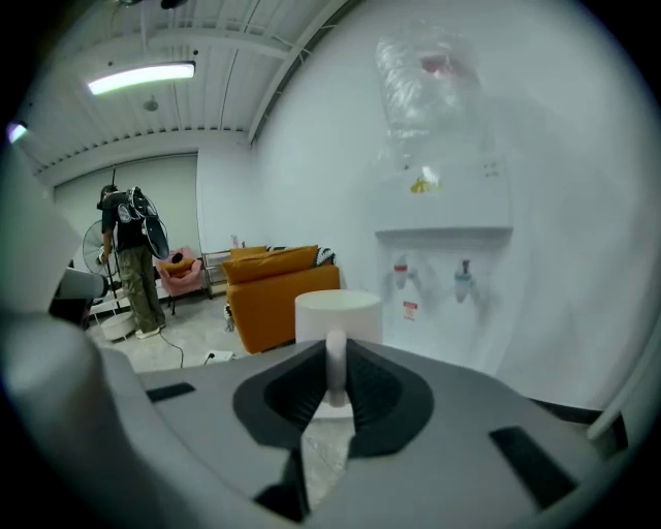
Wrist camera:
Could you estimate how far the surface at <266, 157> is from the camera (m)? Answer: 1.876 metres
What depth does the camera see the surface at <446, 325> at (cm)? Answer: 25.5 centimetres
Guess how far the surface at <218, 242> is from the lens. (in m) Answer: 2.231 metres
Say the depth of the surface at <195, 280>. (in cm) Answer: 183.2 centimetres
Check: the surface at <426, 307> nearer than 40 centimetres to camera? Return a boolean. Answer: true
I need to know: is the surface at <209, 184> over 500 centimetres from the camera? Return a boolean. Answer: false
